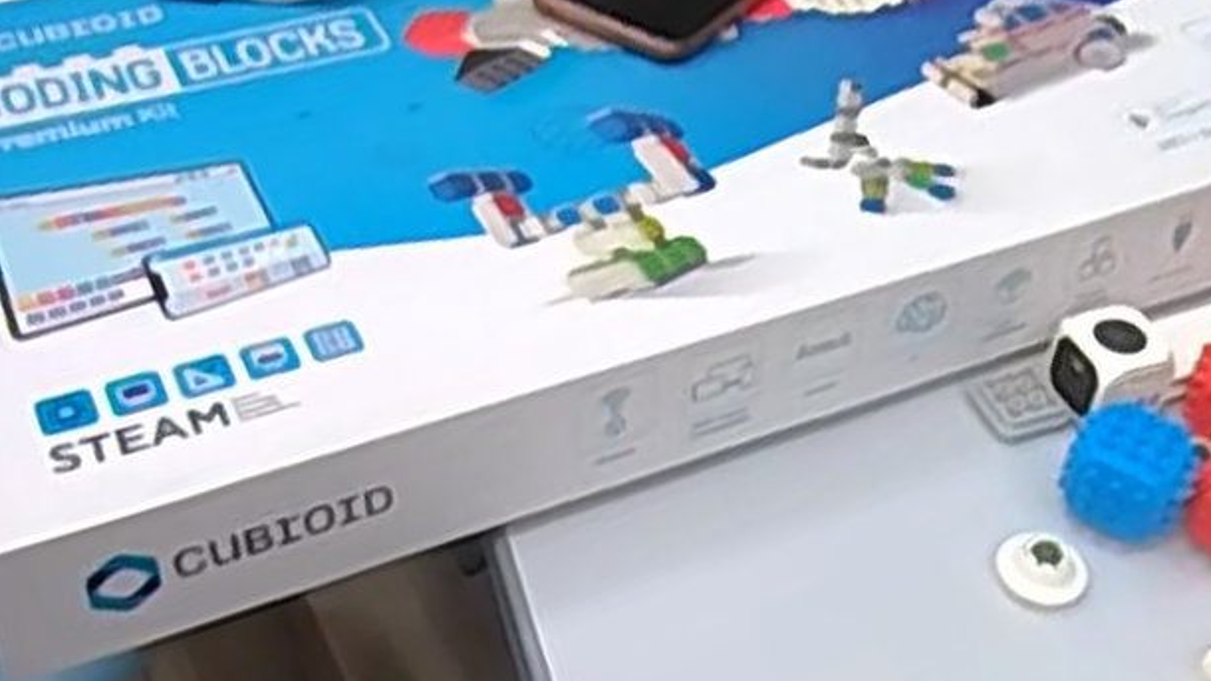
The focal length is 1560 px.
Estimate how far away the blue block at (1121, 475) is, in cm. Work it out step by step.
Edge pixels: (1058, 474), (1197, 474)
Actual size ≈ 4.5 cm
Size in the image = 1197 - 1058 = 139 px
Distance from the camera = focal length × actual size / size in the image = 1560 × 4.5 / 139 = 50.5 cm
